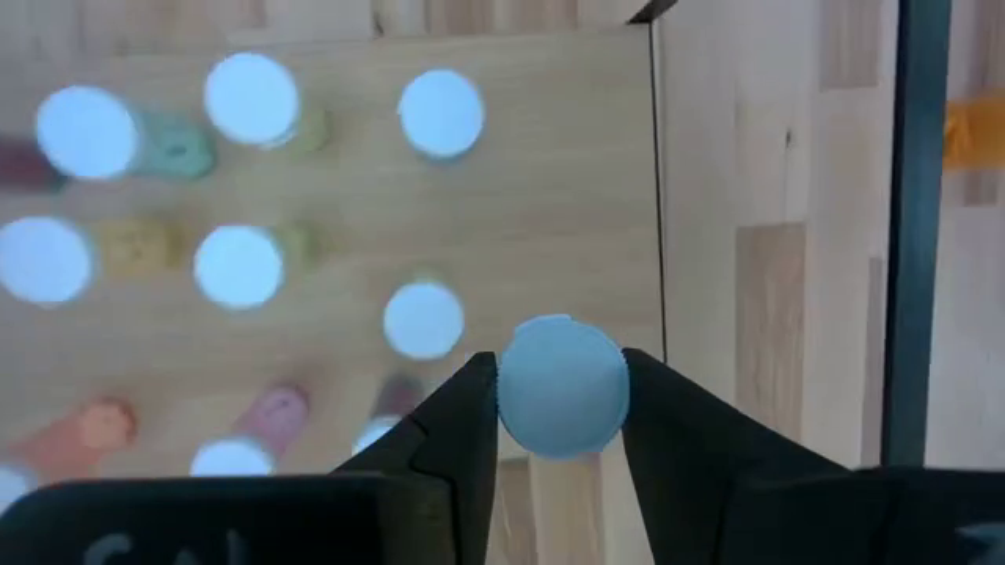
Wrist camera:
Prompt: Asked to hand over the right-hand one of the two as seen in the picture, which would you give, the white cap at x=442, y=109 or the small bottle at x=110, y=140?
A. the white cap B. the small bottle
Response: A. the white cap

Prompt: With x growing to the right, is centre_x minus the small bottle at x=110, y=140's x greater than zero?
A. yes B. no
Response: A. yes

